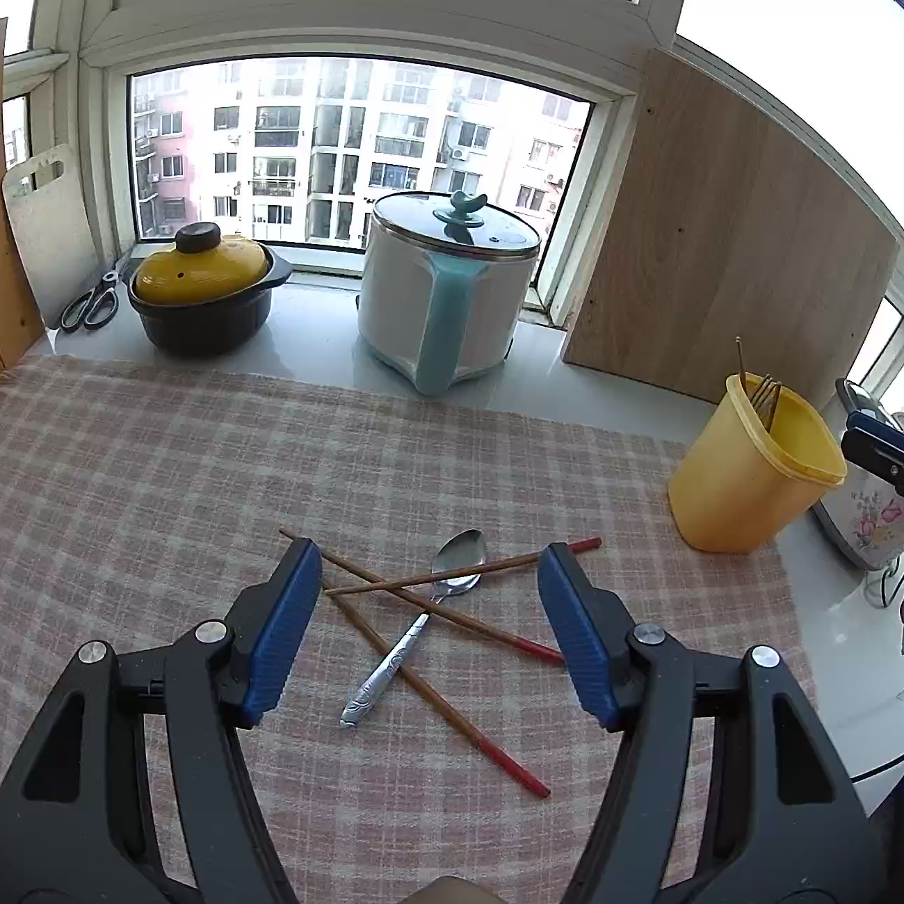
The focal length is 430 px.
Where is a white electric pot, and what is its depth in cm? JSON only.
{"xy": [450, 265], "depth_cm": 31.6}
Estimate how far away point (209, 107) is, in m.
0.384
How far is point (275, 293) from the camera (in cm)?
50.3
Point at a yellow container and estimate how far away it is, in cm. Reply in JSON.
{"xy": [743, 481], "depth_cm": 27.2}
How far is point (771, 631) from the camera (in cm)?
28.2
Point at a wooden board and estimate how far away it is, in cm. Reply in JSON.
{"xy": [736, 233], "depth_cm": 37.3}
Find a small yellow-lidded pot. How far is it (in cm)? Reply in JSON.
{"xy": [199, 296], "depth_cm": 34.2}
